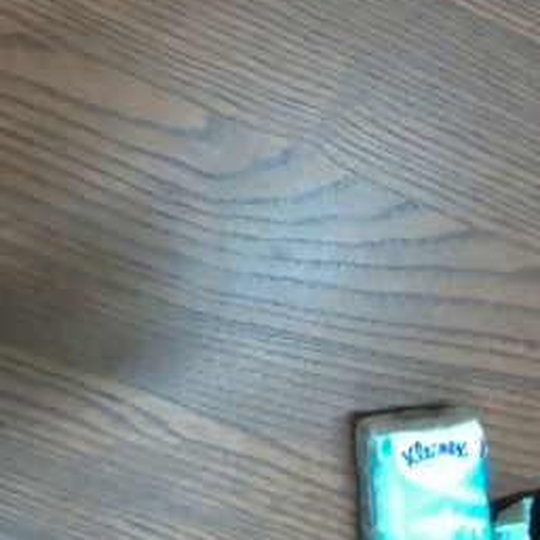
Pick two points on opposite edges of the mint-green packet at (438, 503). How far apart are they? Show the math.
Actual size ≈ 5.2 cm
Edge pixels: (362, 508), (488, 501)
Size in the image = √((488 - 362)² + (508 - 501)²) = 126 px
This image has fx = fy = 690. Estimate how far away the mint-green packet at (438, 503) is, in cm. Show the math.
Distance = focal length × actual size / size in the image = 690 × 5.2 / 126 = 28.5 cm
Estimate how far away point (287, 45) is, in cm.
29.6
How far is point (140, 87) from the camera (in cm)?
28.9
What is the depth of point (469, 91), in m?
0.31
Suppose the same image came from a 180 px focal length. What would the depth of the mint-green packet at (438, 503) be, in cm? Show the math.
Distance = focal length × actual size / size in the image = 180 × 5.2 / 126 = 7.4 cm
